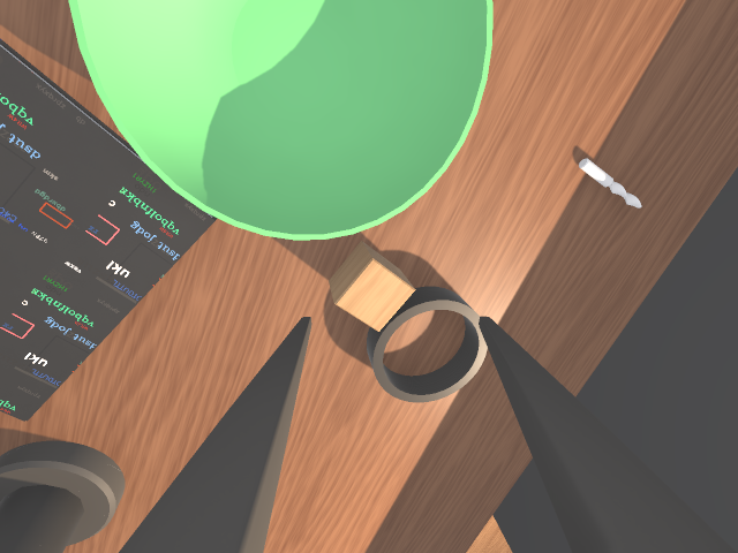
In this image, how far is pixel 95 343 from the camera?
9.02 inches

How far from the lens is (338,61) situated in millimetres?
202

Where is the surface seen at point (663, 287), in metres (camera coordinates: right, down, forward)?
(0.387, 0.014, 0.474)

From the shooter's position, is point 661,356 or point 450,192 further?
point 661,356

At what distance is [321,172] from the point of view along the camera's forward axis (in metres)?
0.215

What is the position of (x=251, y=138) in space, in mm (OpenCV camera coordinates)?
(-67, -79, 206)

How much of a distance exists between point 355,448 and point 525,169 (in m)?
0.271

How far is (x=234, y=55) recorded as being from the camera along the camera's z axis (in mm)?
191

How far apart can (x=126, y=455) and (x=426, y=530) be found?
0.308 m

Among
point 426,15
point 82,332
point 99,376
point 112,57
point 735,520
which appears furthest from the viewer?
point 735,520

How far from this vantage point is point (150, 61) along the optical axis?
6.67 inches

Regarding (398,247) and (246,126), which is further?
(398,247)

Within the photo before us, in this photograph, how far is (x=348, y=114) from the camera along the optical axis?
0.214 metres

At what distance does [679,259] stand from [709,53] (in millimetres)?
304

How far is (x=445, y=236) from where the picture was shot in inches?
10.31

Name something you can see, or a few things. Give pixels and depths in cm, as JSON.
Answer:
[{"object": "book", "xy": [72, 233], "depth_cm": 20.2}, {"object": "block", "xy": [369, 287], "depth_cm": 22.3}, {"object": "bowl", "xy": [291, 101], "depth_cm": 20.5}]

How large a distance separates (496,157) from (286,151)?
0.140 m

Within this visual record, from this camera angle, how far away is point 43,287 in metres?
0.210
